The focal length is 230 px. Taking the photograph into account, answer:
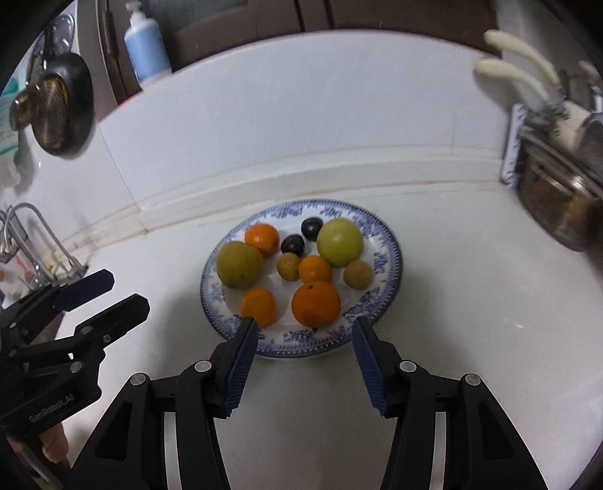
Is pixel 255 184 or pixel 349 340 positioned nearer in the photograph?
pixel 349 340

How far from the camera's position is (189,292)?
0.25 metres

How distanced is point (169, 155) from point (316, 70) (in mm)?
254

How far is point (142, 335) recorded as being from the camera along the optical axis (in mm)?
213

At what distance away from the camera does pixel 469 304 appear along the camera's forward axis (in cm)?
17.9

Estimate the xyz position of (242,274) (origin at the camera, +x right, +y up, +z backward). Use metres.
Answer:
(-0.060, -0.015, -0.213)

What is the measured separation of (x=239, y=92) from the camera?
0.800 ft

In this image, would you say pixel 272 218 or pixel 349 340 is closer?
pixel 349 340

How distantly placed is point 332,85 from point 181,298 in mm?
333

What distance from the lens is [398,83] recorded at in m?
0.23

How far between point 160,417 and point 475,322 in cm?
23.3

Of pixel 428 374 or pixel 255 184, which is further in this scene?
pixel 255 184

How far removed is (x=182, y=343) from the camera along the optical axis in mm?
201

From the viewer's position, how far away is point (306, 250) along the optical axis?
0.852 ft

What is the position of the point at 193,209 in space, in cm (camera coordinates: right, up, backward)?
(-19.3, 8.6, -35.8)

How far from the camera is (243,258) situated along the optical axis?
0.21 m

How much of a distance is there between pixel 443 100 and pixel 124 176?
549 mm

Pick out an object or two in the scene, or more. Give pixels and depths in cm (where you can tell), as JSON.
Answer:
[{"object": "dark strainer", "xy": [62, 102]}, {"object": "steel pot", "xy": [554, 204]}, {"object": "blue-and-white plate", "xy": [384, 241], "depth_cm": 23.7}, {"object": "blue bottle", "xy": [145, 45]}, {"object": "wire rack", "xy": [34, 241]}]
